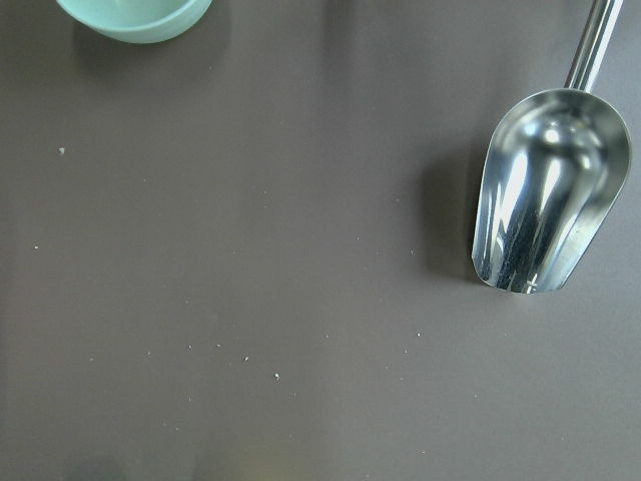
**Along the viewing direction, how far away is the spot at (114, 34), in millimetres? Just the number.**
343

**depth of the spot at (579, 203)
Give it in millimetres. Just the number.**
326

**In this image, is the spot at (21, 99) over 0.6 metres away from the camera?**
No

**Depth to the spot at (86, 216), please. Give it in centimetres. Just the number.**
37.7

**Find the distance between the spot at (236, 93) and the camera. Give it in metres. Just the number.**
0.381

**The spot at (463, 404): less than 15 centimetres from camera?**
No

